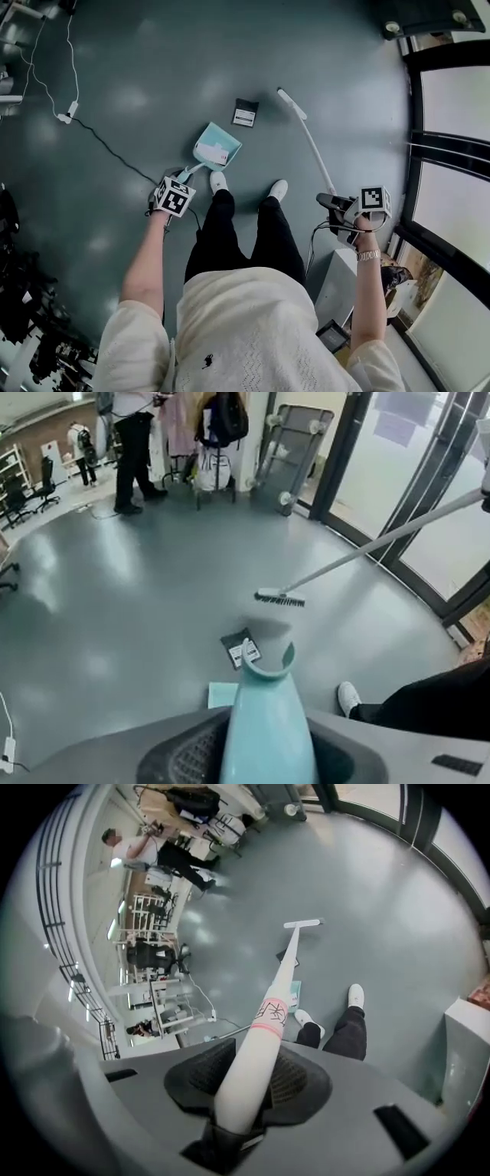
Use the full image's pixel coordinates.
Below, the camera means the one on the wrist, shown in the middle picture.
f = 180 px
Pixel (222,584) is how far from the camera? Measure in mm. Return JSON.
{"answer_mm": 1131}
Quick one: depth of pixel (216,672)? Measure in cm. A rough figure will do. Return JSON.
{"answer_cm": 75}
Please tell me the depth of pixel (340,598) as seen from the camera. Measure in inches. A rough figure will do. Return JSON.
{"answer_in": 45}
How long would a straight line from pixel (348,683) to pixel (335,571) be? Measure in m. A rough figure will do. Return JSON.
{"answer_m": 0.90}
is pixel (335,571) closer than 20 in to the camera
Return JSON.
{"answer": false}
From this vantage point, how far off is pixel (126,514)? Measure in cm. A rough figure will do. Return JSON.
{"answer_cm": 176}
